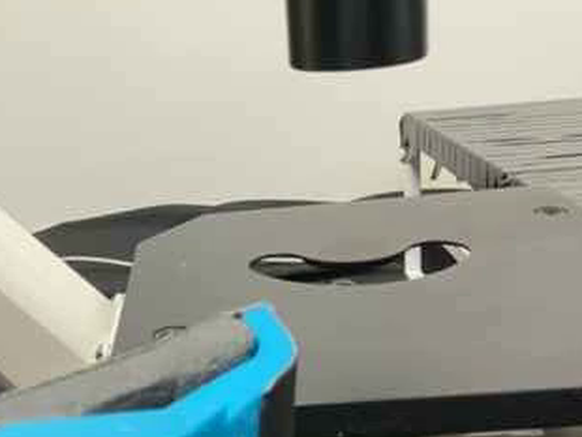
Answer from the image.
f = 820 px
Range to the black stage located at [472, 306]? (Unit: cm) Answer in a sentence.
That's 28 cm.
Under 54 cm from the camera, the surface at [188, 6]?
no
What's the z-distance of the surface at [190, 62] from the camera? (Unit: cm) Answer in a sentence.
The depth is 127 cm.
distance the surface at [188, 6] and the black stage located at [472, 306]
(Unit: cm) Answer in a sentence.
I get 105 cm.
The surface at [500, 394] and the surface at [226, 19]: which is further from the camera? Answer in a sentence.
I'd go with the surface at [226, 19].
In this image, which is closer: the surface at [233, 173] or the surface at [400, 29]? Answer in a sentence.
The closer one is the surface at [400, 29].
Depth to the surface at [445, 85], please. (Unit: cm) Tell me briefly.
130 cm or so.
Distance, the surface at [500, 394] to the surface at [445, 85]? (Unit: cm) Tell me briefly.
Roughly 112 cm.
